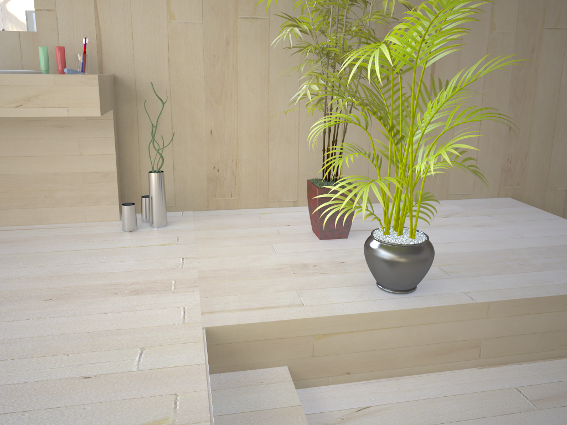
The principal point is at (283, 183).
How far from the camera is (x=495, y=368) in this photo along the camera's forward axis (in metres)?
1.81

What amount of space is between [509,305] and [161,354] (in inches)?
48.4

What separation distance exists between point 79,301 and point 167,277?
1.11 feet

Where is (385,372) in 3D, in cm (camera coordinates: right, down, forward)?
(36, 67, 174)

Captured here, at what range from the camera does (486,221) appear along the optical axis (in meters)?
2.72

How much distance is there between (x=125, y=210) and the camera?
2447mm

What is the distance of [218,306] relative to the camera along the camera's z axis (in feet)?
5.58

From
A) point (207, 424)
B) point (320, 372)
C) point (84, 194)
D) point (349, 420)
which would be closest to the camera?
point (207, 424)

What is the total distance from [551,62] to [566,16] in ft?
0.95

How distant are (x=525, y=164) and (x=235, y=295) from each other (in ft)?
7.71

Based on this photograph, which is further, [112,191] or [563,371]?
[112,191]

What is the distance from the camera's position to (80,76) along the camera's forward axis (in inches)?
82.0

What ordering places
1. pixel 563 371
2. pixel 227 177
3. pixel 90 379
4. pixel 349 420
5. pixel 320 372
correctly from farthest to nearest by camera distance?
pixel 227 177 > pixel 563 371 > pixel 320 372 > pixel 349 420 > pixel 90 379

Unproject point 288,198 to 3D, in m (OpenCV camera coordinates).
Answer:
(0.03, 0.09, 2.95)

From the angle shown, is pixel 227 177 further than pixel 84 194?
Yes

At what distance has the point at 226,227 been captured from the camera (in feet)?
8.42

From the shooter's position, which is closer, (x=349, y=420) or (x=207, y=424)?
(x=207, y=424)

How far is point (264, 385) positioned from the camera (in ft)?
5.07

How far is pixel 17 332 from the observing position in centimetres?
151

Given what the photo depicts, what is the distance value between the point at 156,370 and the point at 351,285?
2.70 ft

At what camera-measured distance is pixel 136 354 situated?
1407mm

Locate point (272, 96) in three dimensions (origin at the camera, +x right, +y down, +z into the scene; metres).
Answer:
(-0.06, -0.49, 2.80)

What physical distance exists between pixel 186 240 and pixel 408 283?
1096 mm
